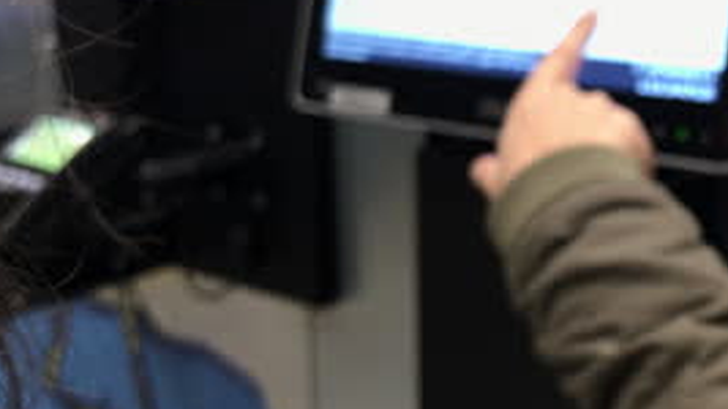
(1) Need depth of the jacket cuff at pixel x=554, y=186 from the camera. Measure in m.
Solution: It's about 1.10 metres away.
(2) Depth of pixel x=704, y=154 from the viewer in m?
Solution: Looks like 1.30 metres.
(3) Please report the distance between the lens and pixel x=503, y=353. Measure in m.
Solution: I'd estimate 1.53 metres.
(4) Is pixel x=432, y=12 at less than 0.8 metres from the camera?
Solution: nope
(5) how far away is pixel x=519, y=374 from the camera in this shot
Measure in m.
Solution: Pixel x=519, y=374 sits about 1.52 metres away.
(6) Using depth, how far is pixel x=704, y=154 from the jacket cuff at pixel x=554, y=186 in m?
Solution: I get 0.22 metres.
